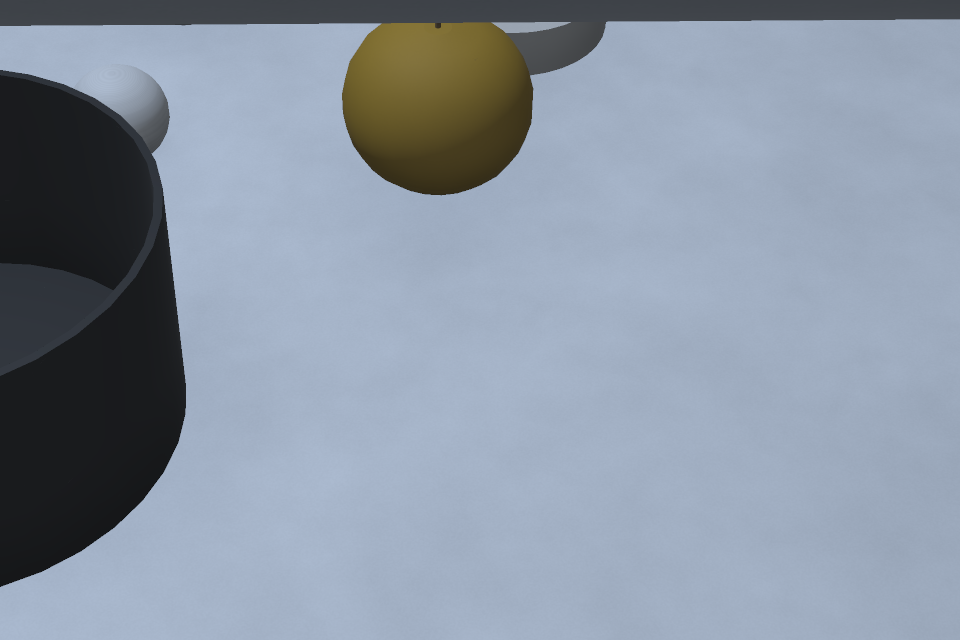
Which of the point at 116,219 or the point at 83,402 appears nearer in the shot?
the point at 83,402

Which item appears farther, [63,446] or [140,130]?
[140,130]

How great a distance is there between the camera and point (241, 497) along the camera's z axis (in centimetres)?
56.7

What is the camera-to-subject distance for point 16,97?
590 millimetres

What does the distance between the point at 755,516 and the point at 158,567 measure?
206mm

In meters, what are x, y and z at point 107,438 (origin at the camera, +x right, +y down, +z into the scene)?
(-0.122, 0.039, 0.529)

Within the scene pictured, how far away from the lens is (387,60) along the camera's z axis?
64.3cm

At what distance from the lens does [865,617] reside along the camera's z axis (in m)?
0.535

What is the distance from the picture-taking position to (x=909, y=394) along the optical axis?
1.998 feet

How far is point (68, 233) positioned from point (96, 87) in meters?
0.076

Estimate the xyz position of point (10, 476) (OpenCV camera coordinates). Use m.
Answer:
(-0.147, 0.049, 0.506)

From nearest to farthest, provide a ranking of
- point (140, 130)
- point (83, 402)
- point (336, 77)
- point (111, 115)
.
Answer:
point (83, 402) < point (111, 115) < point (140, 130) < point (336, 77)

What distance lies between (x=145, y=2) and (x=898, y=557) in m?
0.406

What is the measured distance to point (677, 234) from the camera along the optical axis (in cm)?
67.3

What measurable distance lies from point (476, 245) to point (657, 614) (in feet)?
0.632

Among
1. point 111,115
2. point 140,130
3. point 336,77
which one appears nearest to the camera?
point 111,115

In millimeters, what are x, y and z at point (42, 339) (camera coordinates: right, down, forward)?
(-167, 7, 616)

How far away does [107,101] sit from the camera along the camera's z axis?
668mm

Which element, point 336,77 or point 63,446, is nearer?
point 63,446

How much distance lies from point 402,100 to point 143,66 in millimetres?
172

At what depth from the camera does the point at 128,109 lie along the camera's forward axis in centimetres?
67.0

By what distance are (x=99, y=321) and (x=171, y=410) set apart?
0.080 metres

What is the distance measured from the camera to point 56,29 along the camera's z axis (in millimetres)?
772
